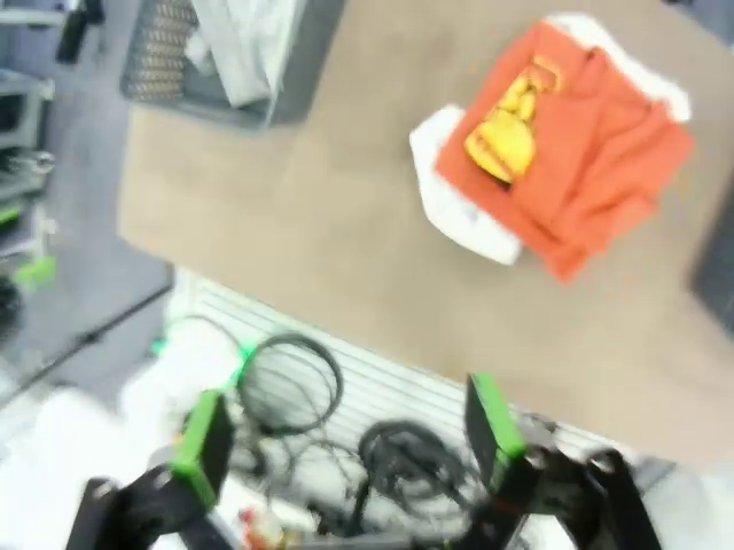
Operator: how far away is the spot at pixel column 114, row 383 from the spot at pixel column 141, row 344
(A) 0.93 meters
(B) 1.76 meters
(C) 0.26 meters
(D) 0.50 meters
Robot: (D) 0.50 meters
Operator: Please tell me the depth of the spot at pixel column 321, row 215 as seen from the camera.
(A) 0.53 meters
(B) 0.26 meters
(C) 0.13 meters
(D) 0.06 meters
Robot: (A) 0.53 meters
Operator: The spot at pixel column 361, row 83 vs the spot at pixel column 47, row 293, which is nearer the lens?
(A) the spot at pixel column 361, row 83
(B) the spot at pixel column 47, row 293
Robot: (A) the spot at pixel column 361, row 83
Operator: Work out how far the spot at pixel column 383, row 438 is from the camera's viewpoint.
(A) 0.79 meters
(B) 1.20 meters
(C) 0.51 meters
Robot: (A) 0.79 meters
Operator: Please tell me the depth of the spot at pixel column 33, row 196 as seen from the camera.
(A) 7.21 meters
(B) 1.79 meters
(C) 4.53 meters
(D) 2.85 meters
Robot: (B) 1.79 meters
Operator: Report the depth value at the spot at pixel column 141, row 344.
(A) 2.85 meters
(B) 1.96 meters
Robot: (B) 1.96 meters
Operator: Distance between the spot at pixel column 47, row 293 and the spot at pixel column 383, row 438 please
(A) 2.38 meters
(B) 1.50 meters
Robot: (A) 2.38 meters
